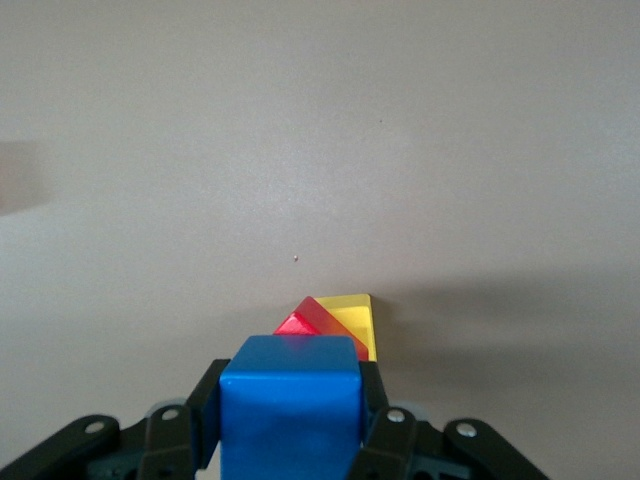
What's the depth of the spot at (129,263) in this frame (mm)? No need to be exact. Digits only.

294

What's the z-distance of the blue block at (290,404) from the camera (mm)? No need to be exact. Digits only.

131

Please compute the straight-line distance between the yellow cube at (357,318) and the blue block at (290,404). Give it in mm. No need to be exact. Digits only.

113

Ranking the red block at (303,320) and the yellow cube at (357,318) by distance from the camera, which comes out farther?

yellow cube

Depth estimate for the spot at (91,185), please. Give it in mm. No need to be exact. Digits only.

296

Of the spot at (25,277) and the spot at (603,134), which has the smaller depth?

spot at (603,134)

